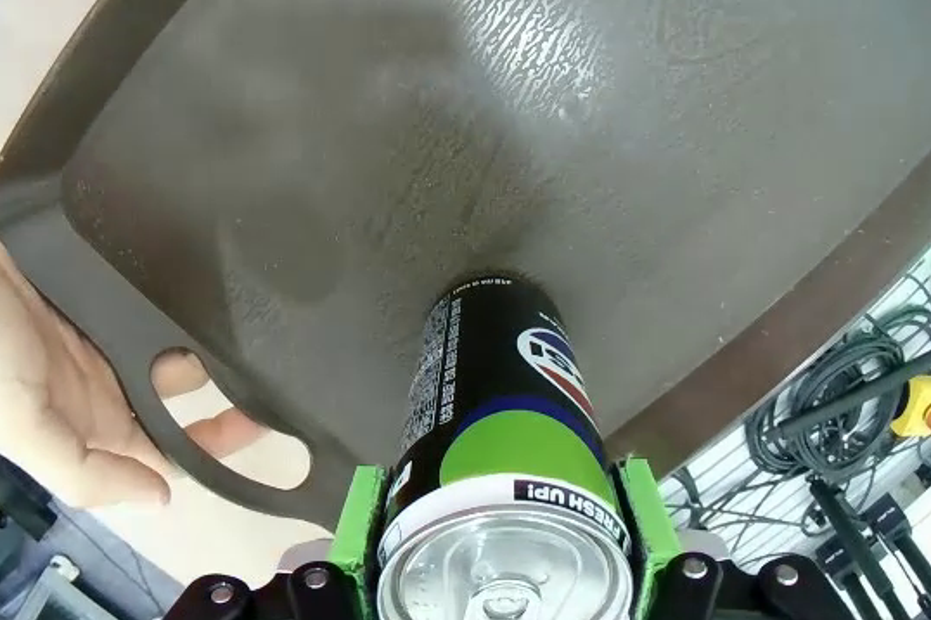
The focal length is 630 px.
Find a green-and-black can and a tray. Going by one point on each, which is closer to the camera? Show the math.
Green-and-black can: at (502, 553), depth ≈ 10.5 cm
Tray: at (672, 103), depth ≈ 20.5 cm
Comparison: 10.5 < 20.5
Closer: green-and-black can
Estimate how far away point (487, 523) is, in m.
0.102
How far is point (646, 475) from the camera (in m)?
0.123
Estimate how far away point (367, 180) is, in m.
0.228
